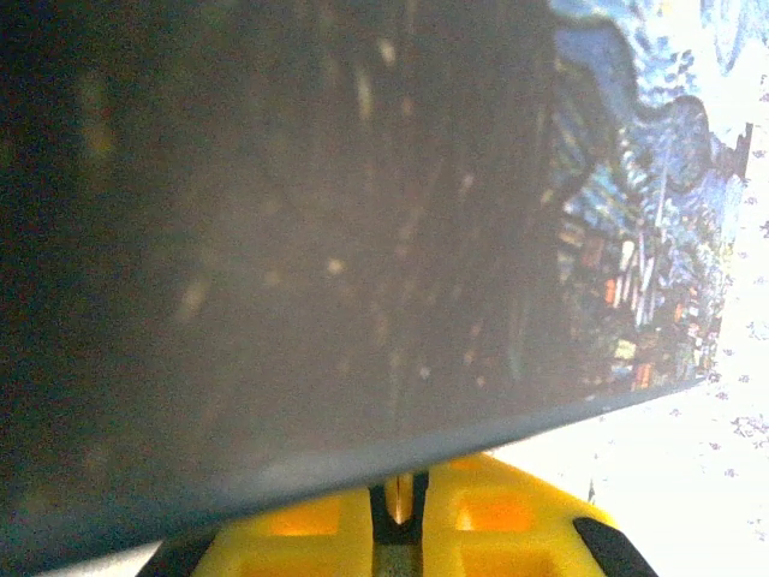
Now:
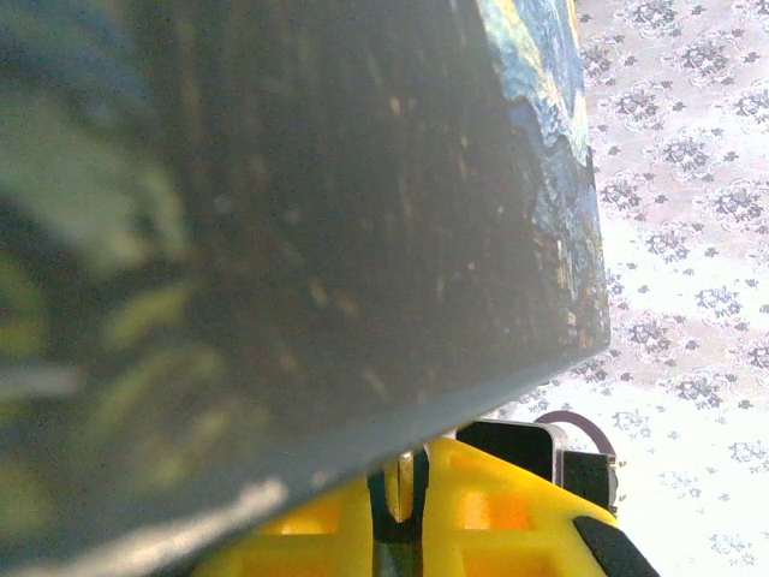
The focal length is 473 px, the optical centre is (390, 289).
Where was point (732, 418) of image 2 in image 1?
out of view
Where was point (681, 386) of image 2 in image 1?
out of view
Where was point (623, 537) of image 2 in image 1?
on the gripper
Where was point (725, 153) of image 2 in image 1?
out of view
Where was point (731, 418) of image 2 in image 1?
out of view
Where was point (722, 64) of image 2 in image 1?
out of view
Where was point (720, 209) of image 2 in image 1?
out of view
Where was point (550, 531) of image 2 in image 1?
on the gripper
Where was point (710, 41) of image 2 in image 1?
out of view
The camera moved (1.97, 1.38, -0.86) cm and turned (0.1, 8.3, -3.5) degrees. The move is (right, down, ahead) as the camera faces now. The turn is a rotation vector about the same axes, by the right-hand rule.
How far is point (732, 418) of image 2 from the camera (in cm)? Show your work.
Same point in image 1: out of view, so can't triangulate
Depth by eye ≈ 56.2 cm
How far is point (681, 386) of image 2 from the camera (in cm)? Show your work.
Same point in image 1: out of view, so can't triangulate
Depth by eye ≈ 58.5 cm
